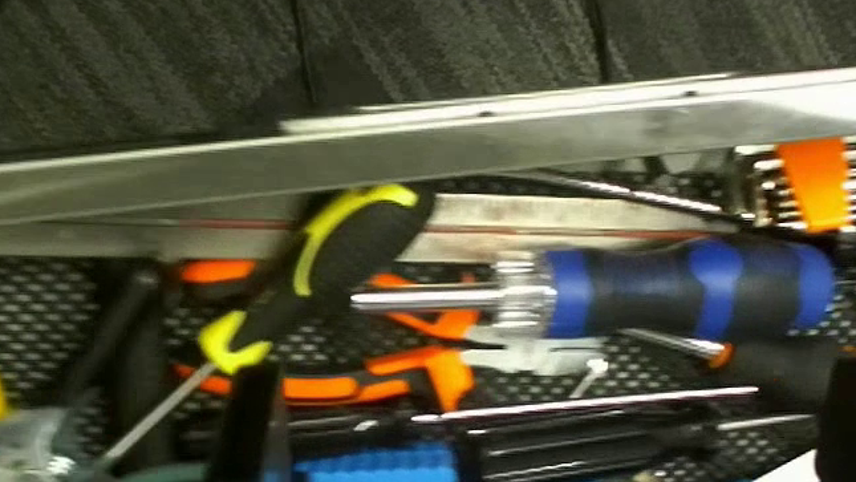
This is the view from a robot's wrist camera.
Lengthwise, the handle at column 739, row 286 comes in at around 0.122 metres.
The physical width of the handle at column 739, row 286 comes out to 0.039 metres.
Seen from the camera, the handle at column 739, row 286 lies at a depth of 0.409 metres.
